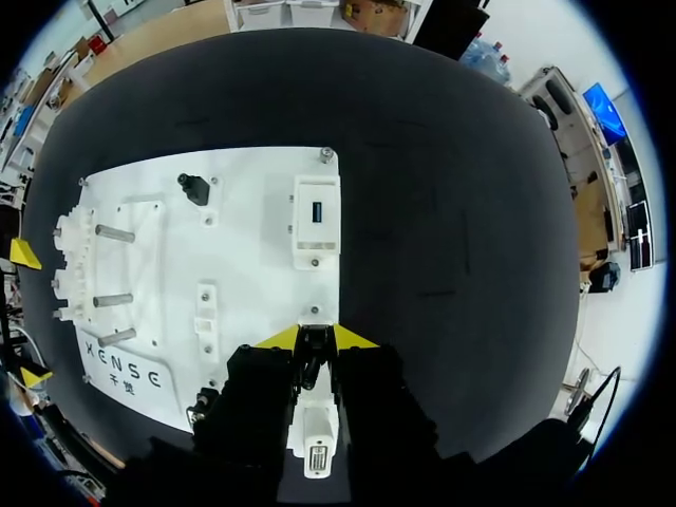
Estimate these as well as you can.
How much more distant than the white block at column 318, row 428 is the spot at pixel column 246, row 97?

about 2.9 inches

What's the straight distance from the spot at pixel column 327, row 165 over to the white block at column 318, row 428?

about 6.8 inches

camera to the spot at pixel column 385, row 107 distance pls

about 6.9 inches

